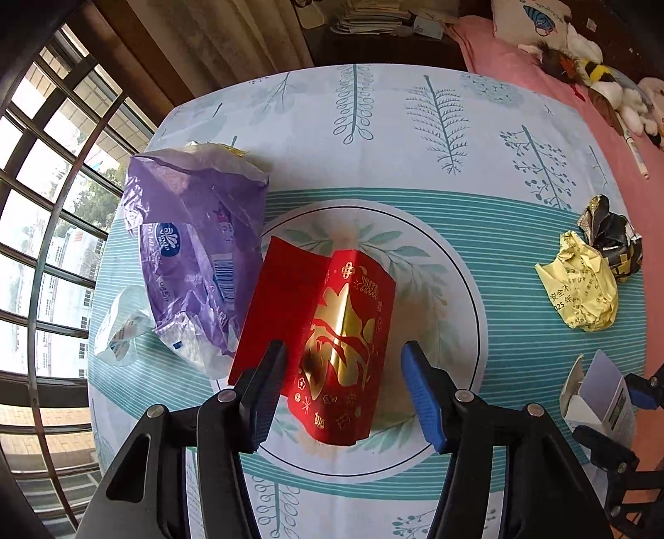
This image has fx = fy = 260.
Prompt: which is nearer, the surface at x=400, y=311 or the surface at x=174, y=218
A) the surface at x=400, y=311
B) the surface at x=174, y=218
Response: B

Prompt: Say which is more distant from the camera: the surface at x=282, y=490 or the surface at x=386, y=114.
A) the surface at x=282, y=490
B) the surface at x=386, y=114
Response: B

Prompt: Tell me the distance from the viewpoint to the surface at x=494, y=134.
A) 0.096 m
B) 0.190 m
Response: B

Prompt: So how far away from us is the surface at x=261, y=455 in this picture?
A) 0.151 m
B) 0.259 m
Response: A

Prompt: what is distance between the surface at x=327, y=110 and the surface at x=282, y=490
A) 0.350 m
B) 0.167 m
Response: A

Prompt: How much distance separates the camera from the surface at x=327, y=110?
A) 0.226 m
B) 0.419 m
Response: A

